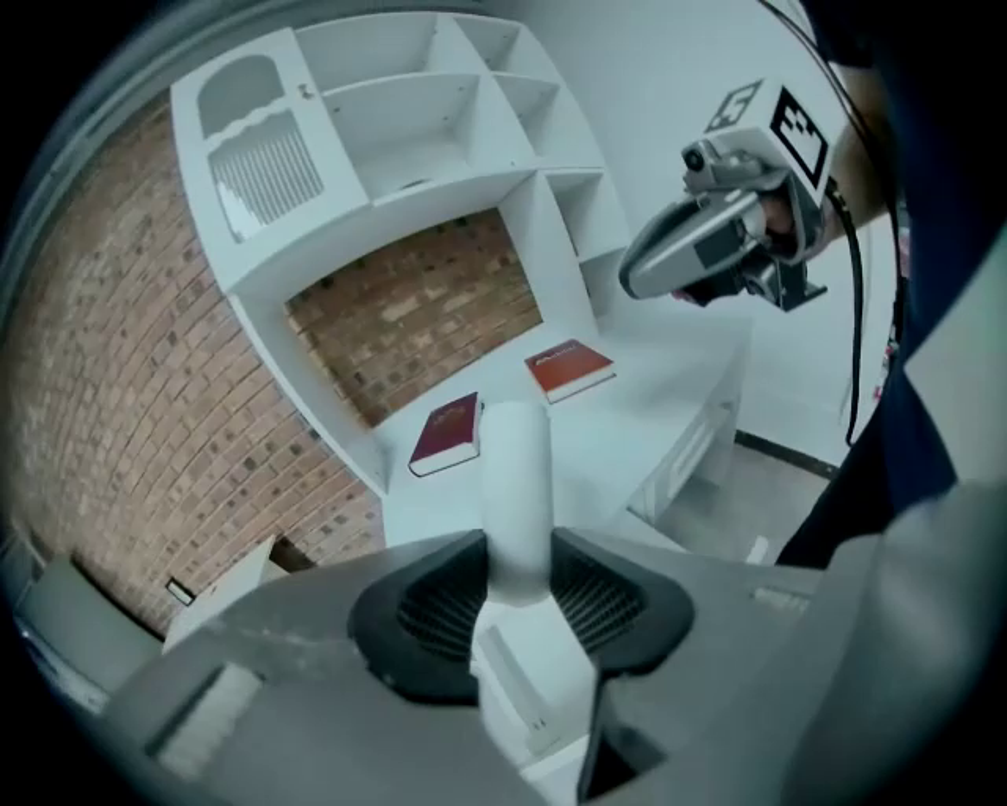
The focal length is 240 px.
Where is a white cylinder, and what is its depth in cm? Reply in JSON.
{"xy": [515, 449], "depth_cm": 10.1}
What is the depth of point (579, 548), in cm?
8.6
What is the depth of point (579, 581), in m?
0.083
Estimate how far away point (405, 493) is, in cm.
45.8
